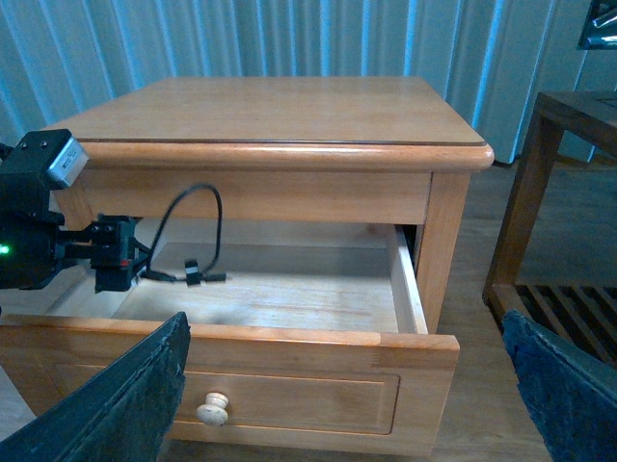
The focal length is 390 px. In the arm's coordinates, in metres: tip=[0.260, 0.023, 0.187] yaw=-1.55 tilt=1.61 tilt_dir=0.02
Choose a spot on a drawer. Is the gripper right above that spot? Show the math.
Drawer: pixel (290, 339)
Where the gripper would land: below the picture
Error right in the picture ≈ -0.025 m
Error up in the picture ≈ 0.130 m
Picture right, in the arm's axes = (cos(yaw), sin(yaw)) = (cos(-1.55), sin(-1.55)) = (0.021, -1.000)
Picture up, in the arm's axes = (-sin(yaw), cos(yaw)) = (1.000, 0.021)
Move = error right · picture right + error up · picture up = -0.025 · (0.021, -1.000) + 0.130 · (1.000, 0.021) = (0.129, 0.028) m
Target = tip + move = (0.260, 0.023) + (0.129, 0.028) = (0.389, 0.051) m
Length of the move = √(0.129² + 0.028²) = 0.132 m
Lined up (within 0.02 m)? 0.132 ≥ 0.02, so no
